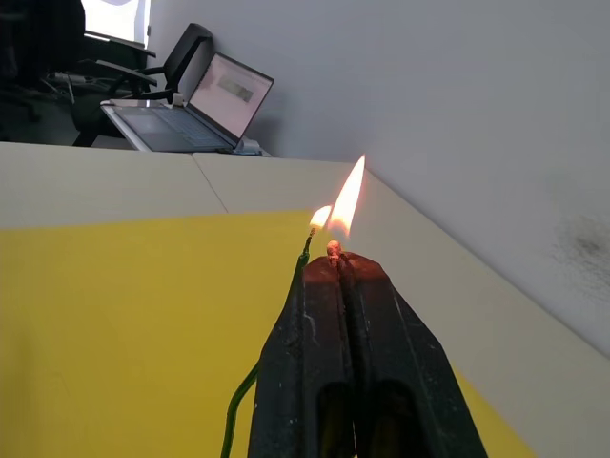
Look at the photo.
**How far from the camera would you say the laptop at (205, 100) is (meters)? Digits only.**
1.16

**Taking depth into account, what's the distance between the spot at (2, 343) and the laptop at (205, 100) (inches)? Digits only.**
41

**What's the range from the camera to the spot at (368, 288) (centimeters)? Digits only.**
8

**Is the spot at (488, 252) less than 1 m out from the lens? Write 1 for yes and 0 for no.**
1

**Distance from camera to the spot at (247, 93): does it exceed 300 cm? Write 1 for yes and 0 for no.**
0

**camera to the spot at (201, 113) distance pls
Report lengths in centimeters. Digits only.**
116

